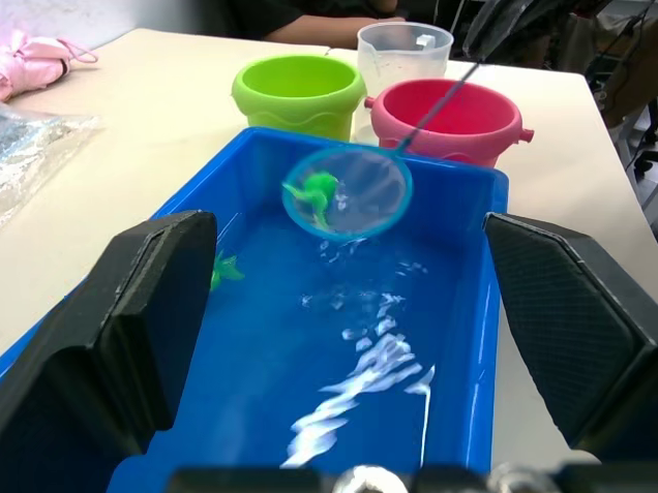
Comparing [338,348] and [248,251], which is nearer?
[338,348]

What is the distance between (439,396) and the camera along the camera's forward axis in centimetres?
20.5

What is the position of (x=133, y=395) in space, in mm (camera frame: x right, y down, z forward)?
(-30, 23, 62)

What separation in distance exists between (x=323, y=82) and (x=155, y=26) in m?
0.57

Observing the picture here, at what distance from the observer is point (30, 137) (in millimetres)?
406

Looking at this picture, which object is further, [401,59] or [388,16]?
[388,16]

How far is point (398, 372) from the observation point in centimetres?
22.1

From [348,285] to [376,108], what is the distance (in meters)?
0.14

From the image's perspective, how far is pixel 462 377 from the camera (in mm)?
170

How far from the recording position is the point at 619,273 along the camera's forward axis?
0.07 m

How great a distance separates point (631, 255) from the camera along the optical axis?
309 mm

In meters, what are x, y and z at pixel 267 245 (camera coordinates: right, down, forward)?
(-0.046, -0.001, 0.303)

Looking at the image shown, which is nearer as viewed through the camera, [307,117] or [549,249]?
[549,249]

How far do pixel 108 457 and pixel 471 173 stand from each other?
24.9 centimetres

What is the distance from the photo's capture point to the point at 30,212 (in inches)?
13.62

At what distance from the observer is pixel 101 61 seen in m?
0.65

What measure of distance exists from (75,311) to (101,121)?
52.1 cm
